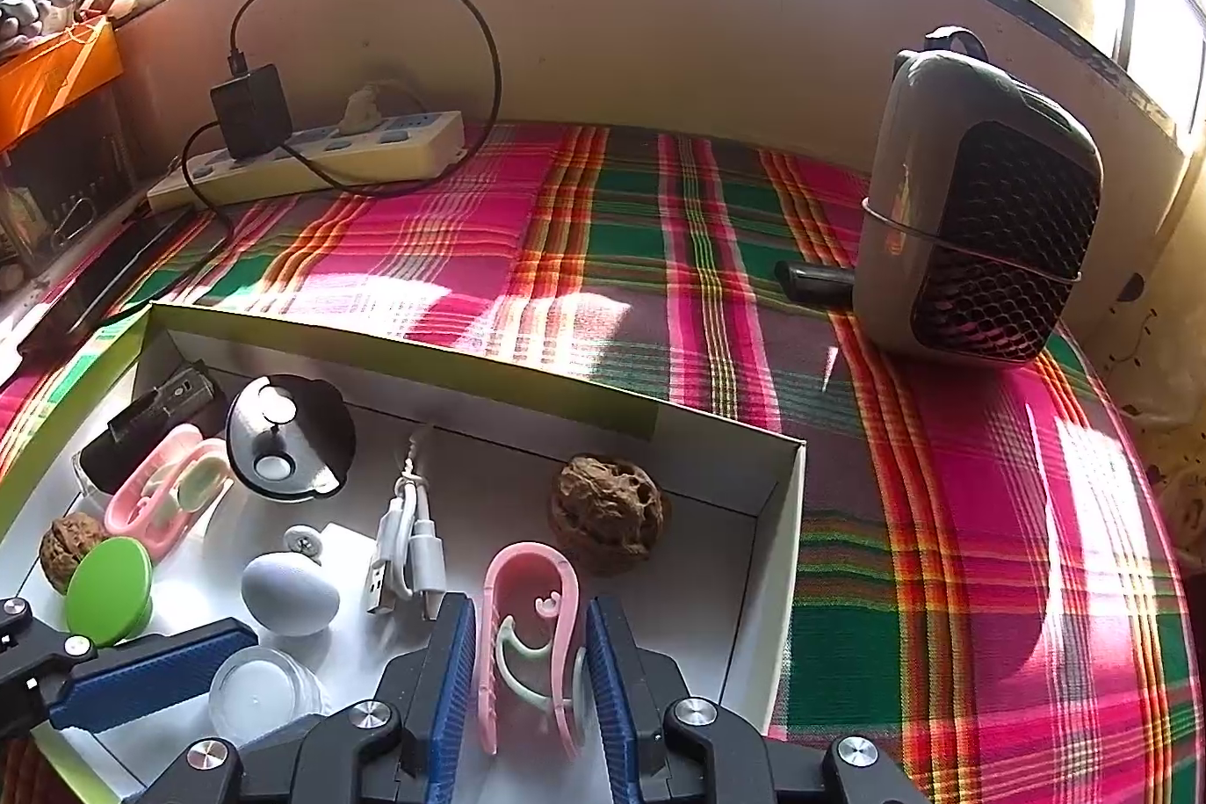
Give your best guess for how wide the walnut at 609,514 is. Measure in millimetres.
Around 28 millimetres
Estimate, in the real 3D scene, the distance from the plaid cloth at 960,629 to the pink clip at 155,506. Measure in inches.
Around 10.0 inches
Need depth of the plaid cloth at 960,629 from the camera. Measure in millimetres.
Around 121 millimetres
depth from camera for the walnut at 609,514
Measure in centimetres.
Around 12.1 centimetres
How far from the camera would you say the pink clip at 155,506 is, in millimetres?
Around 141 millimetres
